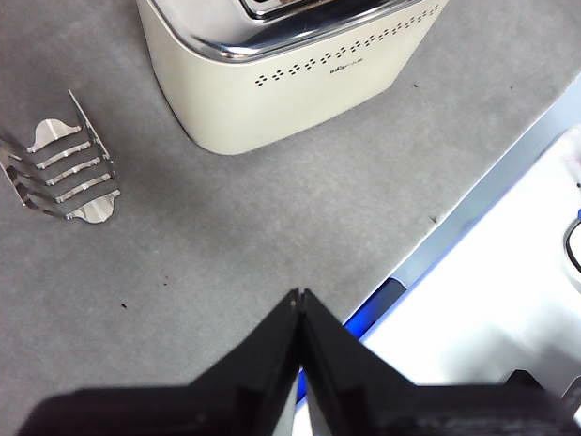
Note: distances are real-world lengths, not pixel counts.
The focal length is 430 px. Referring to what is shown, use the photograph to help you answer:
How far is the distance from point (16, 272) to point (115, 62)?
22.6 cm

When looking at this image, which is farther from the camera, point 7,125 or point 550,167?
point 550,167

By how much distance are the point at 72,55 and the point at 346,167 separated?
0.998 ft

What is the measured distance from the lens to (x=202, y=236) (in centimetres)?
41.4

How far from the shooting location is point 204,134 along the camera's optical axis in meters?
0.392

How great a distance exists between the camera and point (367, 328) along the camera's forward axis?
42.0 centimetres

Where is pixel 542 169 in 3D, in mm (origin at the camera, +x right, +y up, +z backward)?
(295, 57, -494)

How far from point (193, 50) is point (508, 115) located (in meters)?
0.398

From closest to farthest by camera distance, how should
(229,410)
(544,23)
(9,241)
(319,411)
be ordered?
(229,410), (319,411), (9,241), (544,23)

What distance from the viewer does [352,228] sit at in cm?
43.9

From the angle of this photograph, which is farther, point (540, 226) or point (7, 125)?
point (540, 226)

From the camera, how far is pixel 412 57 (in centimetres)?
50.5

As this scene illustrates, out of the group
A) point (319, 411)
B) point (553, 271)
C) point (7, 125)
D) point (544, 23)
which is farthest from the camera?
point (544, 23)

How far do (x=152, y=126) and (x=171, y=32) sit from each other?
175mm

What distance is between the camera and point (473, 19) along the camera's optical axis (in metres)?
0.535

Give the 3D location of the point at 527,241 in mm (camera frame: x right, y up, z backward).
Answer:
(262, -26, -467)

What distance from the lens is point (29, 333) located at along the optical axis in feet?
1.216

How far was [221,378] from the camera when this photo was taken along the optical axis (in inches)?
3.19

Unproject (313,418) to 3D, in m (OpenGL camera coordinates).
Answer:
(0.006, -0.048, -0.103)

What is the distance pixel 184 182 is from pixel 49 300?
0.157 meters

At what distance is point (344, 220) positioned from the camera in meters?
0.440

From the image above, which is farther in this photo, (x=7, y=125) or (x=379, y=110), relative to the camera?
(x=379, y=110)

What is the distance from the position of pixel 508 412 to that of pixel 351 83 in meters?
0.368
